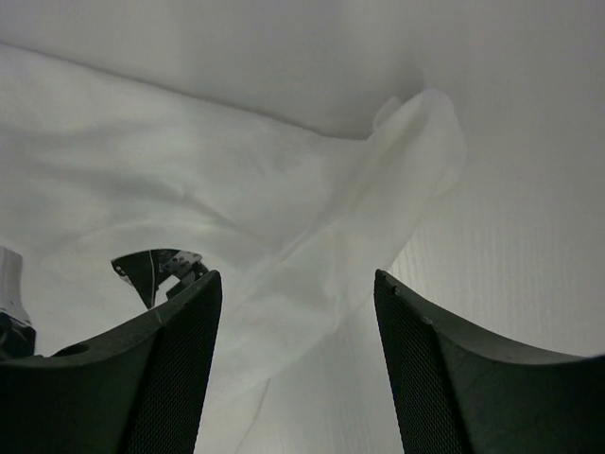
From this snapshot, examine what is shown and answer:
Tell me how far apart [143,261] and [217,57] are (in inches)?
6.38

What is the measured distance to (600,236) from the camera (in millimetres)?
248

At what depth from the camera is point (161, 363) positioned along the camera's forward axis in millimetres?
86

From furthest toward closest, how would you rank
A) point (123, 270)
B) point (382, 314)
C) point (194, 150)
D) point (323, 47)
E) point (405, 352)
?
1. point (123, 270)
2. point (194, 150)
3. point (323, 47)
4. point (382, 314)
5. point (405, 352)

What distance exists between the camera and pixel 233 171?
26.7cm

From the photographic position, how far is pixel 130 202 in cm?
28.0

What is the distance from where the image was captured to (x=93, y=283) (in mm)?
296

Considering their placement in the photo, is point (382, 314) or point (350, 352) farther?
point (350, 352)

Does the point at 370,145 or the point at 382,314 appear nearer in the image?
the point at 382,314

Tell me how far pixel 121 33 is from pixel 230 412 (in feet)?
0.994

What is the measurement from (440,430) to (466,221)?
0.200 metres

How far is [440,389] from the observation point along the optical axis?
8.0 cm

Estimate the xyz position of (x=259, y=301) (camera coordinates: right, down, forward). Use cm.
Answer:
(-3.2, 5.6, 28.3)

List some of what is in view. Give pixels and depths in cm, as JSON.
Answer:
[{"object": "sleeve", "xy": [416, 151], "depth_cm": 25.0}]

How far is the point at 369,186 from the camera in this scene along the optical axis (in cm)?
25.8

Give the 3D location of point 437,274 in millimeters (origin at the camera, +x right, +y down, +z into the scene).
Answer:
(98, 34, 265)

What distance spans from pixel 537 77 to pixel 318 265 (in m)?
0.190

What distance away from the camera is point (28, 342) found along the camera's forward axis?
0.315 m
